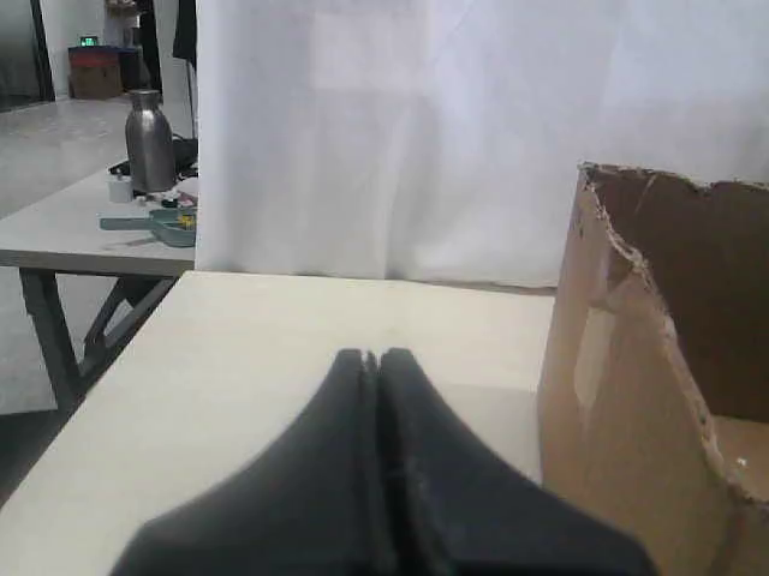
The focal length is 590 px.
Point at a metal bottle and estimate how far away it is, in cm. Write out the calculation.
Pixel: (148, 131)
Edges: (143, 90), (155, 191)
Size in the image = √((155 − 143)² + (191 − 90)²) = 102 px
Real size ≈ 18.8 cm
Depth = focal length × real size / size in the image = 590 × 18.8 / 102 = 108.7 cm
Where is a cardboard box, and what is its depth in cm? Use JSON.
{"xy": [655, 387], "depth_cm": 21.7}
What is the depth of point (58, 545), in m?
0.350
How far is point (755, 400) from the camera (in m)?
0.473
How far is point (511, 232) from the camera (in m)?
0.713
